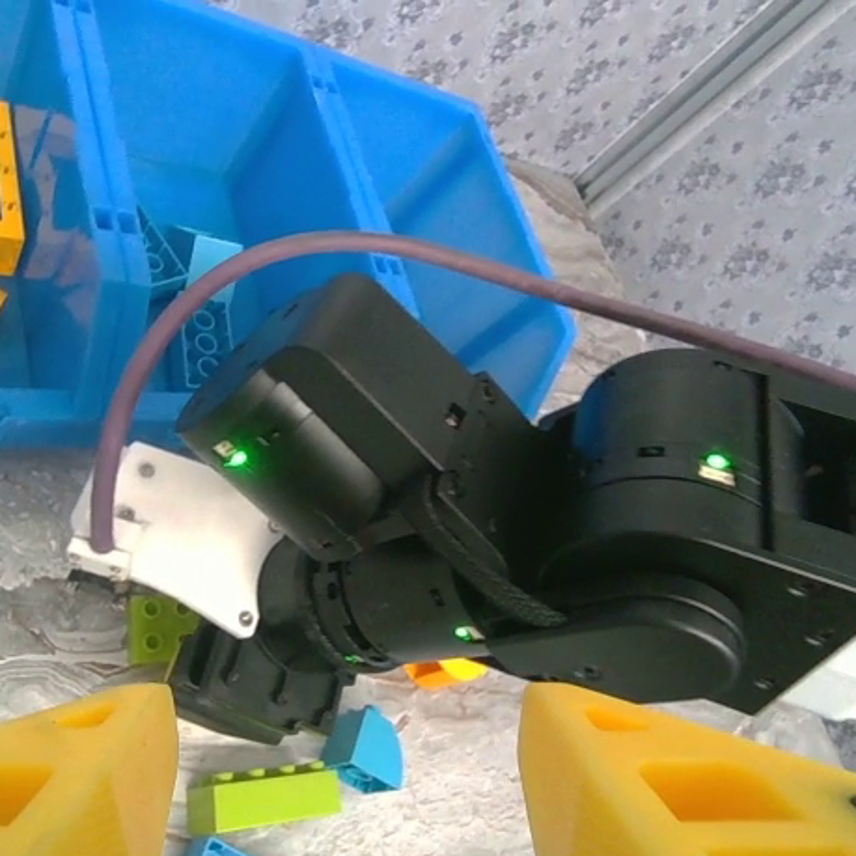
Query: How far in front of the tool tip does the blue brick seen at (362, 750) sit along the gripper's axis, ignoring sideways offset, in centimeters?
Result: Something like 19.2 cm.
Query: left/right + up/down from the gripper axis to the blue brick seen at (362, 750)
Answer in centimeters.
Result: Move 0.9 cm right and 21.7 cm down.
